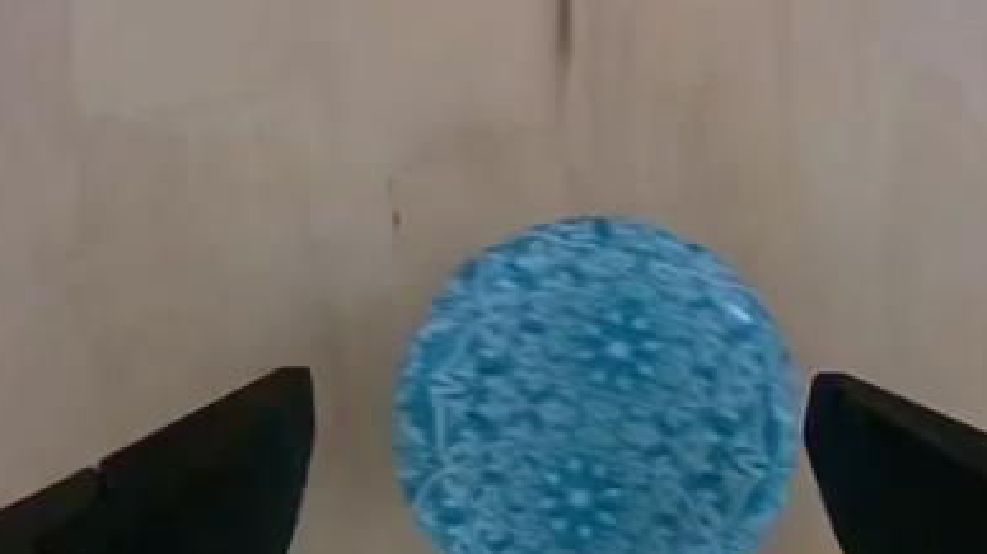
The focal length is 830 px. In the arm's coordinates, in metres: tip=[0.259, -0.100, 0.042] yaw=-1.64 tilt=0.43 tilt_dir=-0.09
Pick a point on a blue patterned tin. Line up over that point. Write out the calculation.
Blue patterned tin: pixel (593, 415)
Going straight down, the gripper lands at: (545, 394)
Error right in the image: about 0.007 m
Error up in the image: about -0.004 m
Image right, in the arm's axes = (cos(yaw), sin(yaw)) = (cos(-1.64), sin(-1.64)) = (-0.069, -0.998)
Image up, in the arm's axes = (-sin(yaw), cos(yaw)) = (0.998, -0.069)
Move = error right * image right + error up * image up = 0.007 * (-0.069, -0.998) + (-0.004) * (0.998, -0.069) = (-0.004, -0.007) m
Goal = tip + move = (0.259, -0.100) + (-0.004, -0.007) = (0.255, -0.107) m
Length of the move = sqrt((-0.004)^2 + (-0.007)^2) = 0.008 m
Lined up before moving (within 0.02 m)? 0.008 < 0.02, so yes
